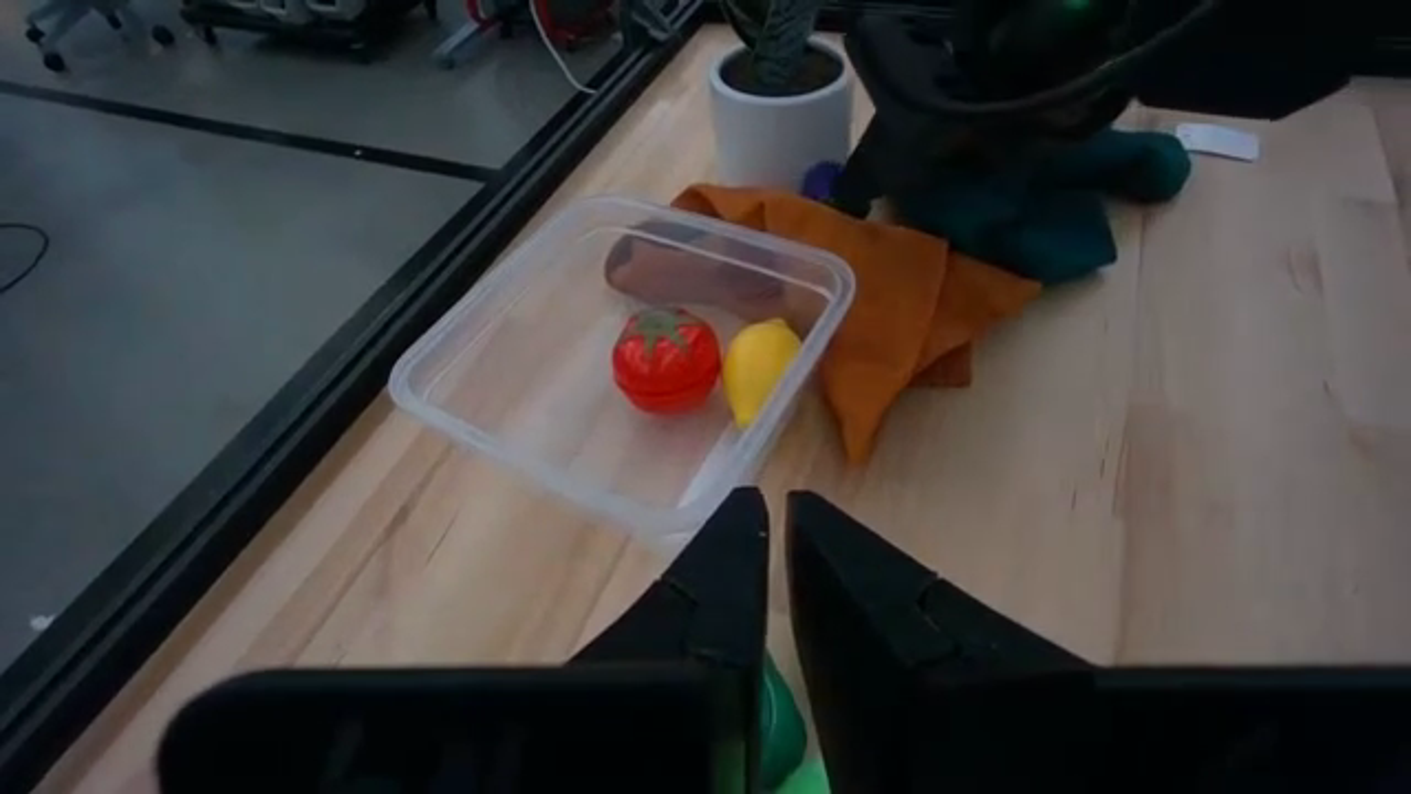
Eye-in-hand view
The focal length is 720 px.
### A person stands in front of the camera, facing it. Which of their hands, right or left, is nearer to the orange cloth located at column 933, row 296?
Left.

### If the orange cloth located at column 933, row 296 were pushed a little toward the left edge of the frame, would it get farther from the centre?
No.

